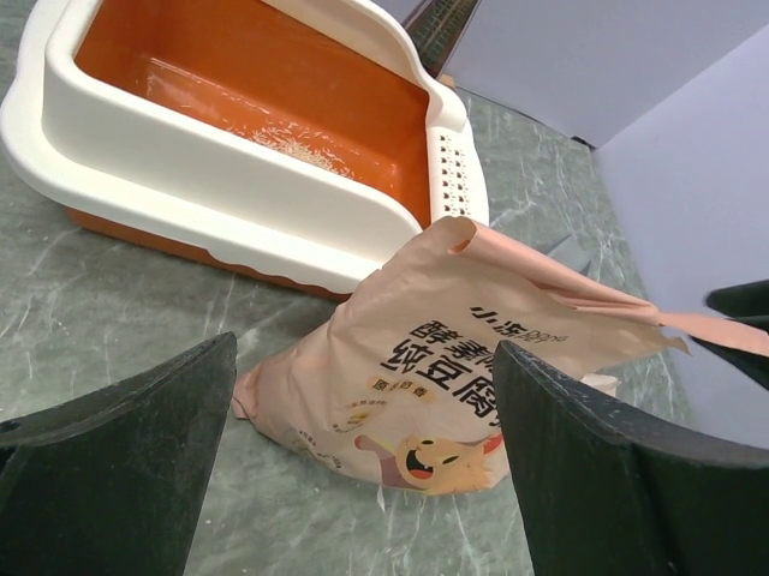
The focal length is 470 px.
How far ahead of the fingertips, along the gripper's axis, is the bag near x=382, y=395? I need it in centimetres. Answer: Around 6 cm forward.
